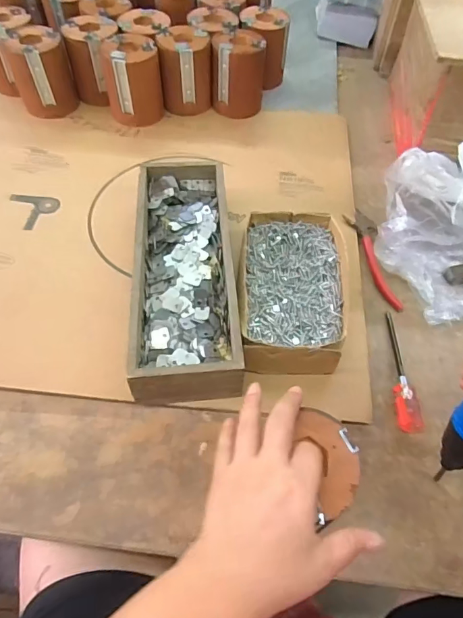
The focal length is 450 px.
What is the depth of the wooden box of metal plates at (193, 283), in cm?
48.3
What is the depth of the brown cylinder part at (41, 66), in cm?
65.8
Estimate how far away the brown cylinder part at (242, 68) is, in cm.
67.9
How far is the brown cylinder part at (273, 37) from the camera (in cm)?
72.7
